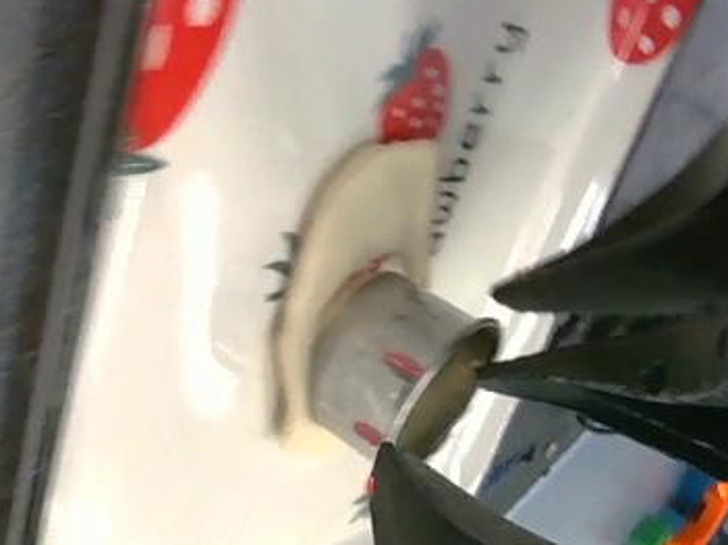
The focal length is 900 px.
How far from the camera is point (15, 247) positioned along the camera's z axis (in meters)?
0.181

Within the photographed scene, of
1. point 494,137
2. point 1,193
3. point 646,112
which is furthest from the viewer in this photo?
point 646,112

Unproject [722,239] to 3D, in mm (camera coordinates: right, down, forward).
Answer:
(84, -7, 240)

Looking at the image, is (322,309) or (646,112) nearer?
(322,309)

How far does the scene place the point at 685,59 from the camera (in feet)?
1.392

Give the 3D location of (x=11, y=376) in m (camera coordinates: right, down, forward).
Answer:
(-0.081, 0.023, 0.195)

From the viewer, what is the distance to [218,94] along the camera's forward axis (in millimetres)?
207

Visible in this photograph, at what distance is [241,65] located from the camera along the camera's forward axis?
0.209m

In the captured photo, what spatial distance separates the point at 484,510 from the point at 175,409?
5.65 inches

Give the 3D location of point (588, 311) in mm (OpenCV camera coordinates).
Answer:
(65, 13, 287)

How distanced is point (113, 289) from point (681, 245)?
0.470 ft

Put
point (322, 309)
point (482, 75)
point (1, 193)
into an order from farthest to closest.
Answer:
point (482, 75)
point (322, 309)
point (1, 193)

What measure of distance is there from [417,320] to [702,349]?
8.4cm

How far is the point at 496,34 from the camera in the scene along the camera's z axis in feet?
0.957

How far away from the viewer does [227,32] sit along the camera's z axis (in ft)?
0.657

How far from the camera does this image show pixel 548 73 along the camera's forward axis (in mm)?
330

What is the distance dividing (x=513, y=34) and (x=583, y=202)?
110 mm

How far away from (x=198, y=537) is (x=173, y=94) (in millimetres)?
154

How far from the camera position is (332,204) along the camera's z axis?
9.94 inches

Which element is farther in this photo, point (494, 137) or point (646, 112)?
point (646, 112)

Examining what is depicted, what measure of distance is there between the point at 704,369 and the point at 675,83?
0.248 m

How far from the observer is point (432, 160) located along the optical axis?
284mm

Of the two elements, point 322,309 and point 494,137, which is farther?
point 494,137
